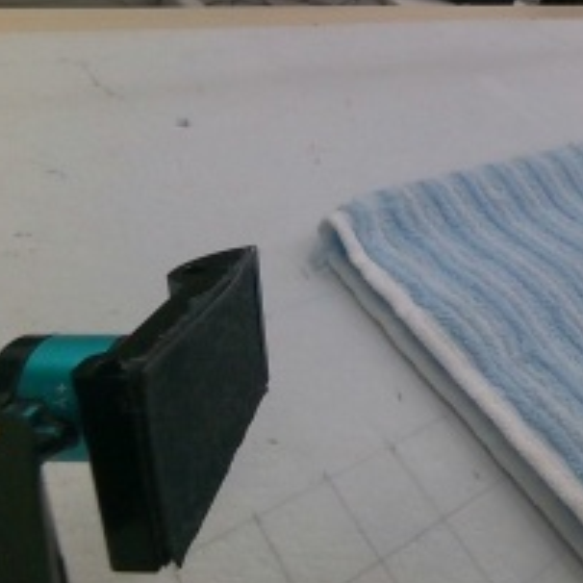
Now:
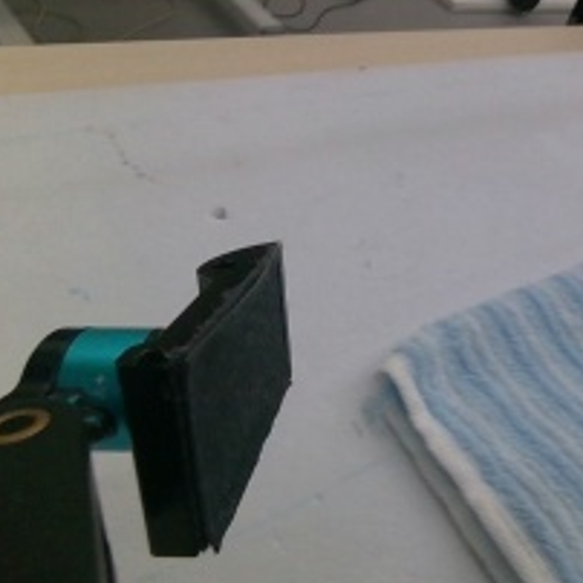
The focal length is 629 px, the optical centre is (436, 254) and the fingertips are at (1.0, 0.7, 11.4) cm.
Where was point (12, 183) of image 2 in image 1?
out of view
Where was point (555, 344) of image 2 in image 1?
[482, 212]
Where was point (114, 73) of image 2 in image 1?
[86, 24]
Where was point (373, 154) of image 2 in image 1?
[324, 86]
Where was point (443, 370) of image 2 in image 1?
[380, 227]
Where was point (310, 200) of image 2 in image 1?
[265, 116]
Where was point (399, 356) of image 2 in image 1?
[341, 212]
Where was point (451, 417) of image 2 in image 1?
[387, 260]
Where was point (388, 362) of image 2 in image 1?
[331, 215]
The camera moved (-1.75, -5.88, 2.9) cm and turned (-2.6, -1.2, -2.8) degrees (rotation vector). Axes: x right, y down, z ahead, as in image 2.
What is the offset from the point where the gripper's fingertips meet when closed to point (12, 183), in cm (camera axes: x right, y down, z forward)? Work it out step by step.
In image 1: out of view, so can't triangulate
Estimated depth ≈ 22.1 cm
Right of the camera = (x - centre x) * depth / focal length = (12 - 436) * 22.1 / 629 = -14.9 cm
Down from the camera = (y - centre y) * depth / focal length = (183 - 254) * 22.1 / 629 = -2.5 cm
Offset = (right, down, depth) - fingertips = (-14.9, -2.5, 22.1) - (1.0, 0.7, 11.4) = (-15.9, -3.2, 10.7) cm
Between the fingers? no
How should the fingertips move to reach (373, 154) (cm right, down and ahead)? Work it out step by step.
In image 1: (324, 86)
Lens distortion: small
Corrected for the turn = (324, 86) rotated by (2.6, 1.2, 2.8) degrees = (345, 51)
Parallax in y = 51 - 154 = -103 px
Pixels from centre = 51 - 254 = -203 px
Depth = (focal length * move down - pixels from centre * move ahead) / parallax = (629 * (-5.88) - (-203) * 2.9) / (-103) = (-3698.52 - (-588.7)) / (-103) = -3109.82 / (-103) = 30.2 cm
Right of the camera = (x - centre x) * depth / focal length = (373 - 436) * 30.2 / 629 = -3.0 cm
Down from the camera = (y - centre y) * depth / focal length = (154 - 254) * 30.2 / 629 = -4.8 cm
Offset = (right, down, depth) - fingertips = (-3.0, -4.8, 30.2) - (1.0, 0.7, 11.4) = (-4.0, -5.5, 18.8) cm
Between the fingers? no
